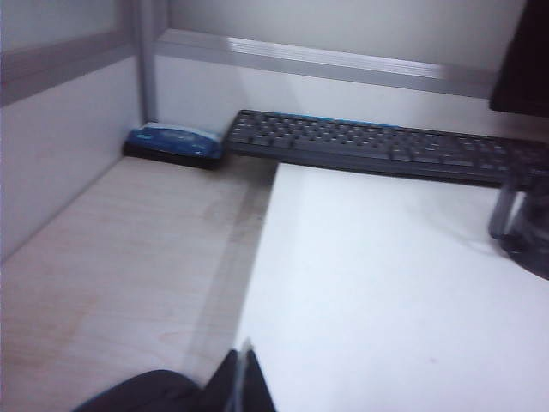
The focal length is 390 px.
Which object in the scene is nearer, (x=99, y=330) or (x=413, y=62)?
(x=99, y=330)

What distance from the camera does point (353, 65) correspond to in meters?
0.528

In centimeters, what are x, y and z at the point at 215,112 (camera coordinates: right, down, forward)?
(-9.7, -13.9, 57.4)

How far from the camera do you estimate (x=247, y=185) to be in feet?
1.644

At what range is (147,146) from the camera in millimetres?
527

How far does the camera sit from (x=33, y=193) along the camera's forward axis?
363 millimetres

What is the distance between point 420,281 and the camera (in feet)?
0.970

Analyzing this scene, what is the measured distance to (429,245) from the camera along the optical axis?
0.340m

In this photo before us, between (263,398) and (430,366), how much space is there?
0.185 meters

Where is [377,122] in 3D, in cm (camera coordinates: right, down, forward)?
(13.8, -12.2, 56.2)

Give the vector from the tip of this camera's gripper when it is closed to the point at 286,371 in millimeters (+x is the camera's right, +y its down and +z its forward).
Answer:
(12, 53, 121)

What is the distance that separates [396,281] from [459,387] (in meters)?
0.087

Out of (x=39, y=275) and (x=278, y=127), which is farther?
(x=278, y=127)

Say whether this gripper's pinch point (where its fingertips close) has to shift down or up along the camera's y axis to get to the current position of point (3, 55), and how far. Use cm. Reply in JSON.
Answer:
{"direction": "up", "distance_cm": 15.9}

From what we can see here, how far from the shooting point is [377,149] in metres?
0.462

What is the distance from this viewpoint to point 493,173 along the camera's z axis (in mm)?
440

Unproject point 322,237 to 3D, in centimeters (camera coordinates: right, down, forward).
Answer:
(3.4, 2.6, 33.1)

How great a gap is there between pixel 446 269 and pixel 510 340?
71 millimetres

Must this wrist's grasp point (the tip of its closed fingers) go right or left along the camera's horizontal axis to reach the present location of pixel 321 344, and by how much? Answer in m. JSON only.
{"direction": "right", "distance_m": 0.033}

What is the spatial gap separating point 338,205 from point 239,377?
0.306 metres

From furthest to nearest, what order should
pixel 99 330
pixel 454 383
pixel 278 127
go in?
1. pixel 278 127
2. pixel 99 330
3. pixel 454 383

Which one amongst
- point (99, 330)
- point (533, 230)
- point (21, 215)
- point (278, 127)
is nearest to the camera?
point (99, 330)

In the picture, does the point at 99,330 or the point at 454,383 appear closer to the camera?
the point at 454,383

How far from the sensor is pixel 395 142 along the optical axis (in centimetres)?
48.7

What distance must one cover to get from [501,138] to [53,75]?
54.5 centimetres

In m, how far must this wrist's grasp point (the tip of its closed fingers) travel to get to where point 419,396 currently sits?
0.157

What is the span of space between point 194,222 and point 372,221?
0.186 meters
